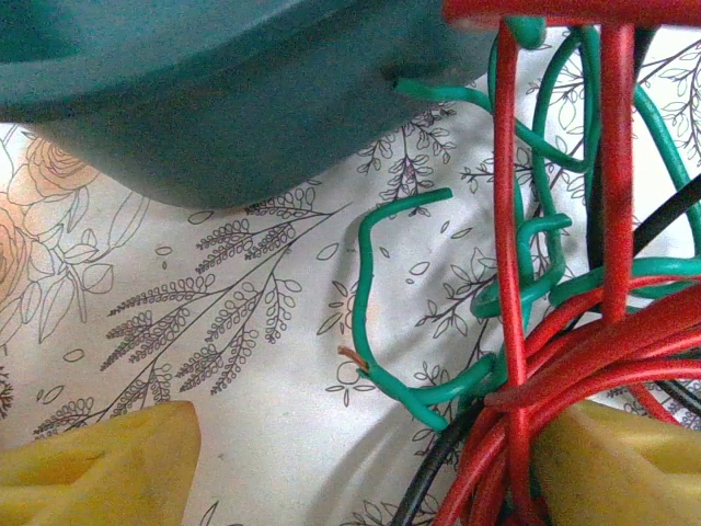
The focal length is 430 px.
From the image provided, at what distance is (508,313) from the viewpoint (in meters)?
0.07

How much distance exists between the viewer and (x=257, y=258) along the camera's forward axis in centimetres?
11.1

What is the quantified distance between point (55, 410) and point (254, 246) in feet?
0.21

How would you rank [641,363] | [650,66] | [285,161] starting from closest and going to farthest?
[641,363], [285,161], [650,66]

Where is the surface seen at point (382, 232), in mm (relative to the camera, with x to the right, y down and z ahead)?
(7, -8, 110)

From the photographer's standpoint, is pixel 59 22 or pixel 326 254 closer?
pixel 326 254

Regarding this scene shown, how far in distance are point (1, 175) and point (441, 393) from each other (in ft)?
0.46

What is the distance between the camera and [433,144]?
11.5 centimetres

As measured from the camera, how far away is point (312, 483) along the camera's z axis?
0.10 meters

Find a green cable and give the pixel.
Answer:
(367, 275)

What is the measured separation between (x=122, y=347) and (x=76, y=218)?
0.04 metres

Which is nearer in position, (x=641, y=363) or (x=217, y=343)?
(x=641, y=363)

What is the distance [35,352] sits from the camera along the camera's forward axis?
109 mm

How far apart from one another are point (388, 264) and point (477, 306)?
2.4 cm

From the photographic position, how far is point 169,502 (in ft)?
0.27

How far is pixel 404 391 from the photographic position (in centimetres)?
9.6

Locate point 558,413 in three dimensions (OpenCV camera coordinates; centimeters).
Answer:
(3.8, 2.8, 7.9)

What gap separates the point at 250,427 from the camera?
100mm
